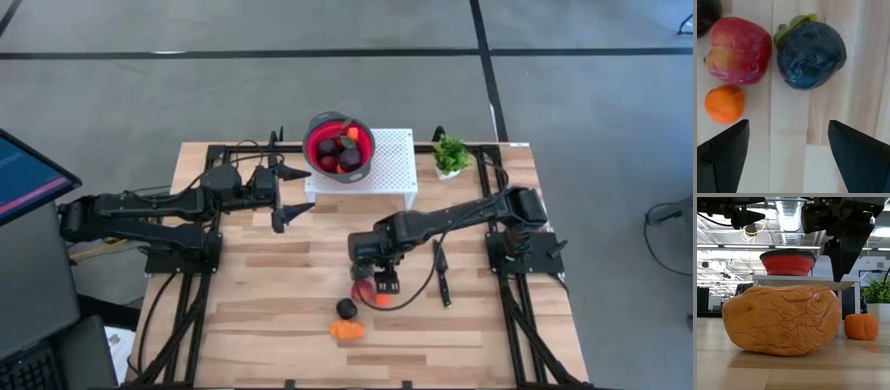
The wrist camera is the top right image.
### Does a 4.7 inches opening suffice to grasp the leafy purple plum near column 812, row 47 across its width?
Yes.

### If I'm looking through this camera, how far away is the red apple near column 738, row 51? Give it in inches.
Depth: 5.7 inches.

